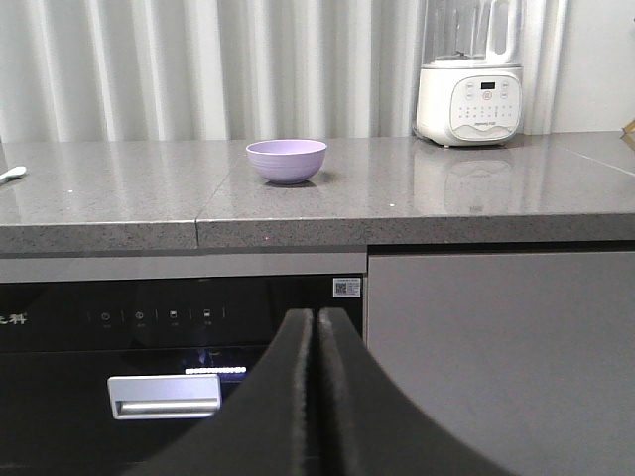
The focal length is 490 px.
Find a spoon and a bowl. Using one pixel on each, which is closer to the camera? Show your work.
Spoon: pixel (16, 173), depth ≈ 86.3 cm
Bowl: pixel (285, 161), depth ≈ 75.1 cm
Comparison: 75.1 < 86.3
Closer to the camera: bowl
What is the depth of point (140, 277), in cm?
66.9
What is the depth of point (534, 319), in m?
0.696
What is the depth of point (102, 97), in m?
1.259
